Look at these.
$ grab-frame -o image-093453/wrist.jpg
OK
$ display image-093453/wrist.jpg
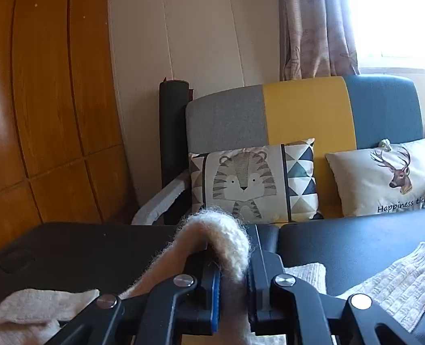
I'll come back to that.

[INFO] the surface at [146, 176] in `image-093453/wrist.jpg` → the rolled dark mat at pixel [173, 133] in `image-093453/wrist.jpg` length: 43.9 centimetres.
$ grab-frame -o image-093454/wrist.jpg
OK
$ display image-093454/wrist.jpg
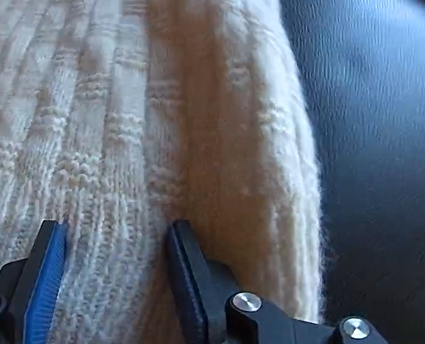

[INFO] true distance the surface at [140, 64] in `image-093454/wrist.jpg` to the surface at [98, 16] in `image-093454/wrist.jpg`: 4.2 centimetres.
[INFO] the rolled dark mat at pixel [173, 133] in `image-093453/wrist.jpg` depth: 119.5 centimetres.
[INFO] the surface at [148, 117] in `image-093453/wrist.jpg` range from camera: 140.5 centimetres.
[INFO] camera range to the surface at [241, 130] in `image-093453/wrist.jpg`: 104.2 centimetres.
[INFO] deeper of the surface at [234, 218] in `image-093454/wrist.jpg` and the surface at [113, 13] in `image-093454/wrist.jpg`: The surface at [113, 13] in `image-093454/wrist.jpg`.
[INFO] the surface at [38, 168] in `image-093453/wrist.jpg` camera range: 86.2 centimetres.
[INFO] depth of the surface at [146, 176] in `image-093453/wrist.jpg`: 151.0 centimetres.
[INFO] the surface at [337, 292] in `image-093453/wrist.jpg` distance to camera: 30.1 centimetres.
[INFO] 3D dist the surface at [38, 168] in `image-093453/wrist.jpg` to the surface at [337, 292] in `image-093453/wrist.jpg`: 108.9 centimetres.
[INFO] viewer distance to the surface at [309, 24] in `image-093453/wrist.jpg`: 96.9 centimetres.
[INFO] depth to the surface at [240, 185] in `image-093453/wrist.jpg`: 93.1 centimetres.
